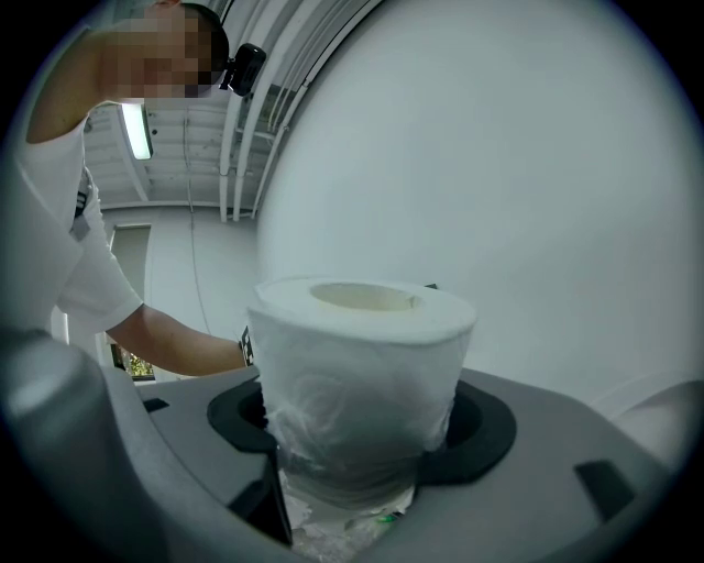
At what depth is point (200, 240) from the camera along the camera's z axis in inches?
74.41

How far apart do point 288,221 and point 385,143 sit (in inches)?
33.29

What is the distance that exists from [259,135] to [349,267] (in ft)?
5.128

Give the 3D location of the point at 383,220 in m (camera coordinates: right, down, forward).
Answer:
(0.077, -0.153, 0.414)

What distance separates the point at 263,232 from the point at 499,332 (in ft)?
7.520

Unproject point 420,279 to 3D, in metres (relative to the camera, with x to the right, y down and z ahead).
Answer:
(0.143, 0.001, 0.340)

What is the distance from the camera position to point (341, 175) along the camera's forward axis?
0.552 meters

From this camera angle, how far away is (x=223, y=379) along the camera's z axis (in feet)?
0.197

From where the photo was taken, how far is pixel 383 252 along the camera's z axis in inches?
16.52

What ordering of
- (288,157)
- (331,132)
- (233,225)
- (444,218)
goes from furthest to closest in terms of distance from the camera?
(233,225) → (288,157) → (331,132) → (444,218)

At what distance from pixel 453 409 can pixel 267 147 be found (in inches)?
94.41

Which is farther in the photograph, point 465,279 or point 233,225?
point 233,225

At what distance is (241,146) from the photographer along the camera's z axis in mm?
1108

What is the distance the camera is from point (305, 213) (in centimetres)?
81.5

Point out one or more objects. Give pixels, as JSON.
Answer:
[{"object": "new roll", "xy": [356, 368]}]

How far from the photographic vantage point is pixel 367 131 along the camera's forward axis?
1.417ft

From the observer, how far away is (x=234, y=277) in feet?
6.784

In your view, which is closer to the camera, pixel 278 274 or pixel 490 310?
pixel 490 310
